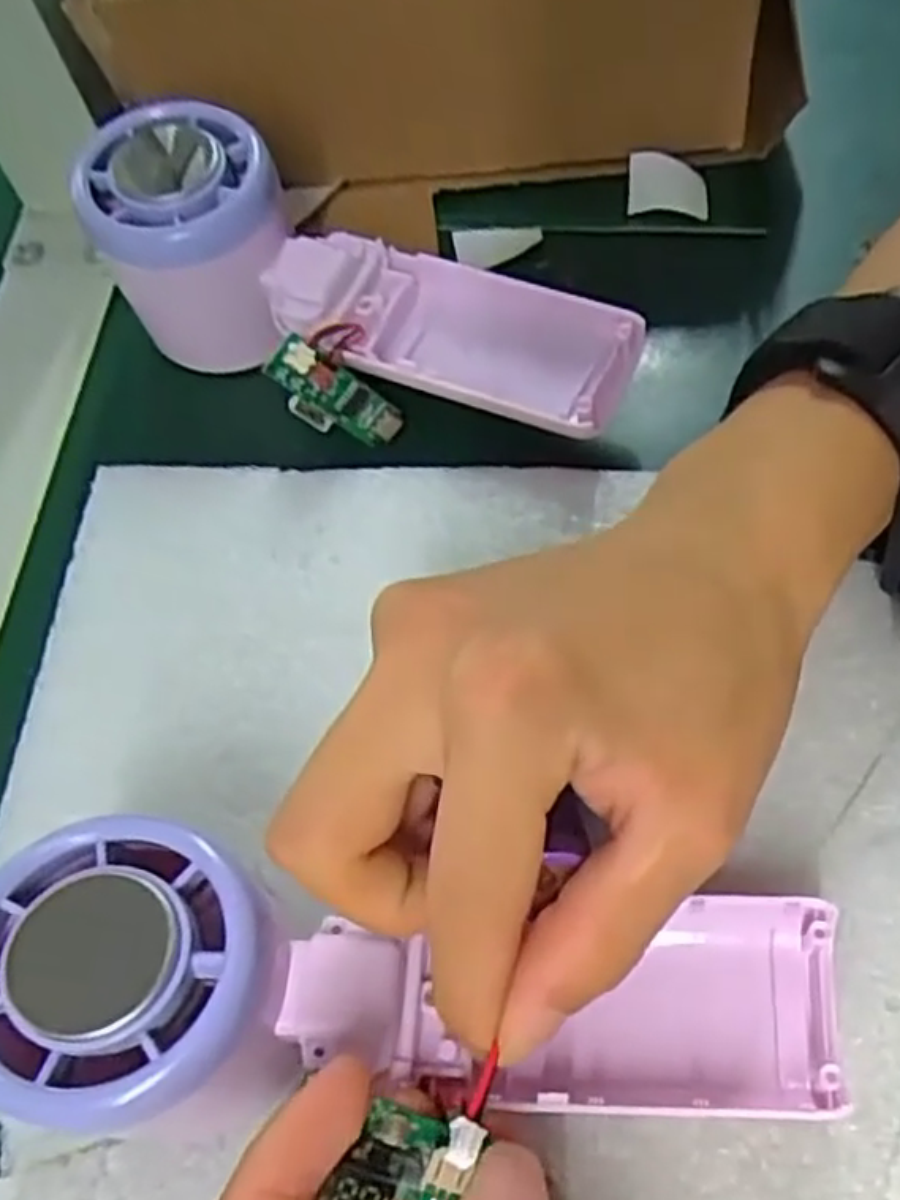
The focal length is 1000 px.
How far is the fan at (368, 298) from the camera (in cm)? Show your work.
Edge pixels: (72, 170), (596, 434)
True size ~ 17.6 cm
Size in the image = sqrt((596 - 72)**2 + (434 - 170)**2) = 587 px
Distance = focal length * true size / size in the image = 1000 * 17.6 / 587 = 30.0 cm
